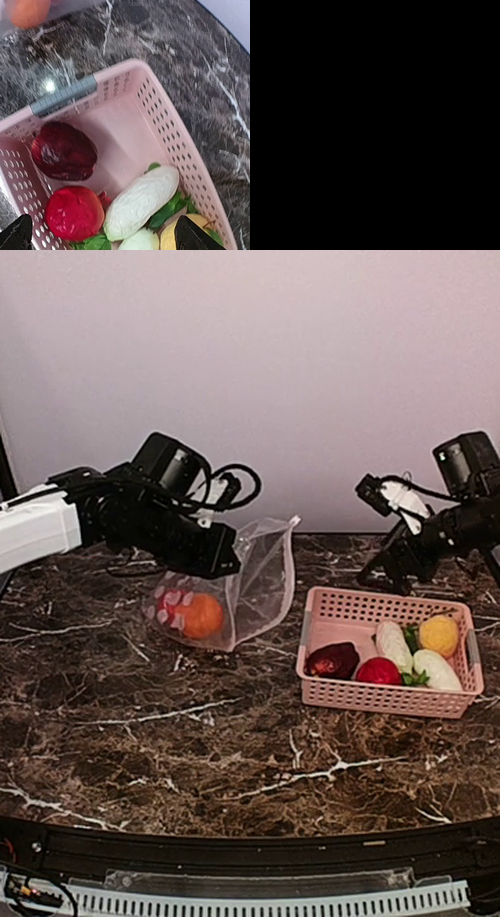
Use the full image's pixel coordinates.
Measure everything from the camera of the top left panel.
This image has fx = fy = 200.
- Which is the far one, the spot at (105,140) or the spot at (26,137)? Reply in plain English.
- That would be the spot at (105,140).
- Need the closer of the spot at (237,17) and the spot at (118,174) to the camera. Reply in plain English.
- The spot at (118,174), I think.
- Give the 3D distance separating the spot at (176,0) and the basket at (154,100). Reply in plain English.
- approx 0.292 m
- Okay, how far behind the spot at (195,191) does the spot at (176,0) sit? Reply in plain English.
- That's about 0.130 m.
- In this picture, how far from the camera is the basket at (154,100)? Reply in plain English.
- I'd estimate 0.242 m.
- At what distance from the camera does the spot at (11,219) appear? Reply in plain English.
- I'd estimate 0.239 m.
